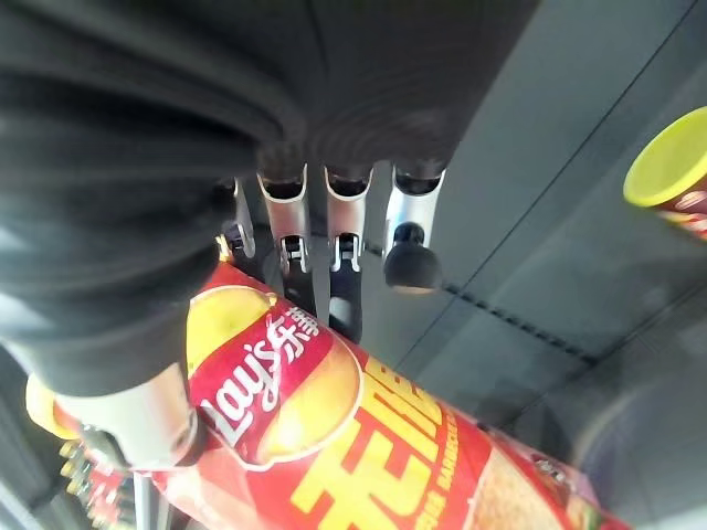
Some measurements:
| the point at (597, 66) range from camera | 31 cm |
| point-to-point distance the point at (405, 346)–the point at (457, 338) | 10 cm |
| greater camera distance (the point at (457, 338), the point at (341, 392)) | the point at (457, 338) |
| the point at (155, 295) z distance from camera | 6 cm |
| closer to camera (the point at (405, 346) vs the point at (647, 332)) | the point at (647, 332) |
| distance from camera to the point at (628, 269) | 41 cm |
